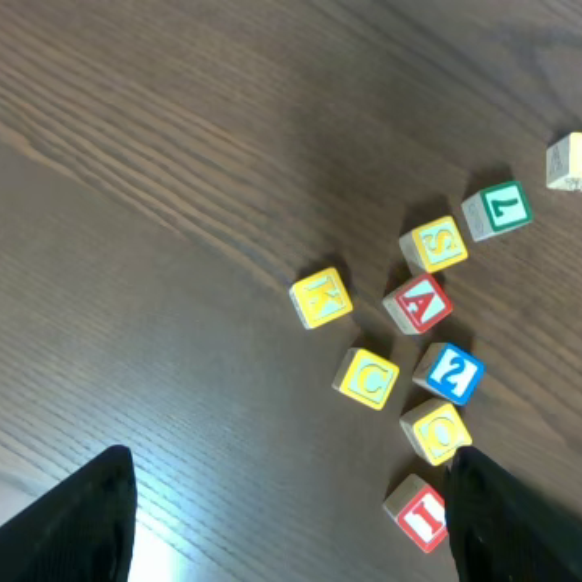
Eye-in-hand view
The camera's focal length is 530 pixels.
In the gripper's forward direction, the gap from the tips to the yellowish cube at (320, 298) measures 22 centimeters.
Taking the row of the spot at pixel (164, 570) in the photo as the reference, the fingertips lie above it.
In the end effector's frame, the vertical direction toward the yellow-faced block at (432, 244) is down.
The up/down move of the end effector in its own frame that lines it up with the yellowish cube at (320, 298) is 8 centimeters down.
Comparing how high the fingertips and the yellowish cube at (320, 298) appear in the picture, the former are lower.
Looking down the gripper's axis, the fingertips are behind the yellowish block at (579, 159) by 29 centimeters.
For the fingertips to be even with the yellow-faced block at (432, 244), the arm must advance 25 centimeters.
